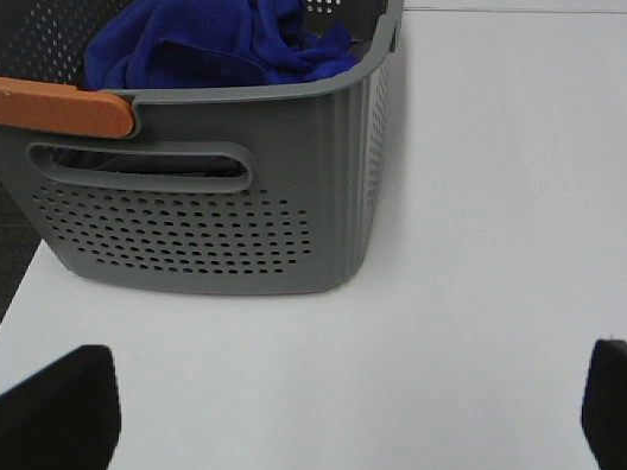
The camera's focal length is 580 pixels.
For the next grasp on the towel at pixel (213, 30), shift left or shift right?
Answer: Left.
